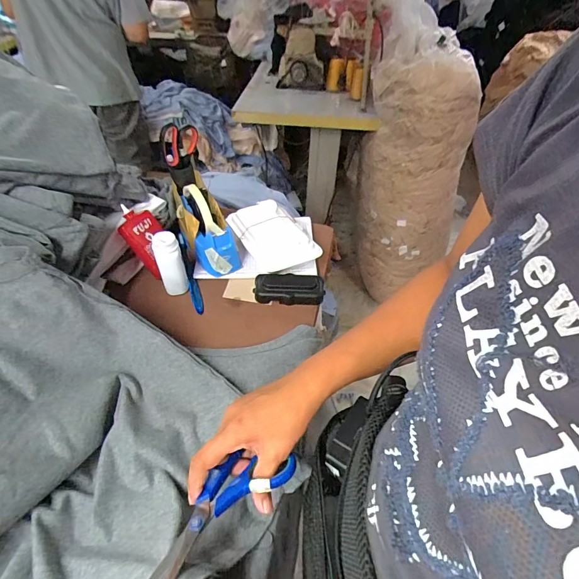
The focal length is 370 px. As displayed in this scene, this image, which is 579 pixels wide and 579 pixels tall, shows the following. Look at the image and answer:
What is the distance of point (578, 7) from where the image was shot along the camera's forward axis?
5.919 feet

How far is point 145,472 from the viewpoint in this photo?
1.269ft

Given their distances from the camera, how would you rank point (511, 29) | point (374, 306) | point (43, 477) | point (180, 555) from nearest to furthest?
point (180, 555) → point (43, 477) → point (374, 306) → point (511, 29)

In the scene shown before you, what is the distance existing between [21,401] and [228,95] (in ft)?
6.314

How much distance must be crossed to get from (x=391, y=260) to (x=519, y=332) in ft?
4.531

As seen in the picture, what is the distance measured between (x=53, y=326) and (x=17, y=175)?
0.627ft

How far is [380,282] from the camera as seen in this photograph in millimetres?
1628

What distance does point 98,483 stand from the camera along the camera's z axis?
0.372 metres

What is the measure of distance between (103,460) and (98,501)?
0.129 ft

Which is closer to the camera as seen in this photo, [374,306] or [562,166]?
[562,166]

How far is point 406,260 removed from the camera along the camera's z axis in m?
1.485

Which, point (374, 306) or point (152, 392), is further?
point (374, 306)

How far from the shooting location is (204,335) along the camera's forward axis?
542 millimetres

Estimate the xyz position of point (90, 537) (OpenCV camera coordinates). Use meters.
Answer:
(-0.186, 0.232, 0.346)

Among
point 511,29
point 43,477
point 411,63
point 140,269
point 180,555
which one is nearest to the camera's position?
point 180,555

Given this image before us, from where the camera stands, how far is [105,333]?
1.470 feet

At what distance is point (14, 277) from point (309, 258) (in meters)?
0.385

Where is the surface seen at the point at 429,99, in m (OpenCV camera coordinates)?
(0.420, -0.569, 1.105)

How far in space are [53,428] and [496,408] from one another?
0.418 meters

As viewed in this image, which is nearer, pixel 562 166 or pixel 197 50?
pixel 562 166

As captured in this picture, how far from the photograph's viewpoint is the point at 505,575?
0.462 ft

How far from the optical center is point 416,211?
4.367 ft

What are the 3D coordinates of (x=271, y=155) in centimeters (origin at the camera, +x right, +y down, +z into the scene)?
(-8.6, -64.4, 177.3)
